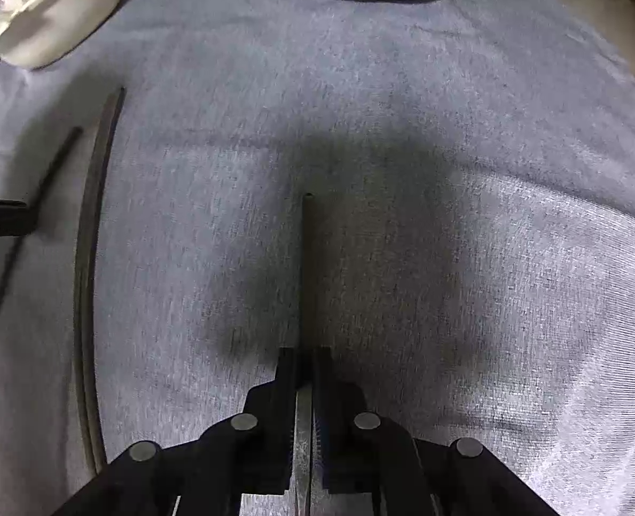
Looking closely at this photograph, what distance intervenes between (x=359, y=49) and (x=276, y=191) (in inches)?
4.21

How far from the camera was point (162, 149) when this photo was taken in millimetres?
160

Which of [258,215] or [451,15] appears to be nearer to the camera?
[258,215]

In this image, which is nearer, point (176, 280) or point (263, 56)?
point (176, 280)

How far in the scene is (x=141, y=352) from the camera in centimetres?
13.4

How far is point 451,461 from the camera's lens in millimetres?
62

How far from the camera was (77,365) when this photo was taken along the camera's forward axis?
134 millimetres

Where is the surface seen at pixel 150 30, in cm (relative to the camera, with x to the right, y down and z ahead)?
(-13.3, -19.0, 19.6)

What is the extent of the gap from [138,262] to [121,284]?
15mm

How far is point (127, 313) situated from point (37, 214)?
11.4 cm

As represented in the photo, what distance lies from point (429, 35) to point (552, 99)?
0.295 ft

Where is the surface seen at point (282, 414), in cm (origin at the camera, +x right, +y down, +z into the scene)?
(-0.9, 4.3, 8.3)

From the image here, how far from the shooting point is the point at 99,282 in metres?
0.144

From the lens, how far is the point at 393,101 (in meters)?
0.156

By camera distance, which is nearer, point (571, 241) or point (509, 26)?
point (571, 241)

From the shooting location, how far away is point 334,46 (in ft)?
0.556

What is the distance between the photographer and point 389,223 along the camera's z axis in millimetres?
139

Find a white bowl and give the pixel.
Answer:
(49, 2)
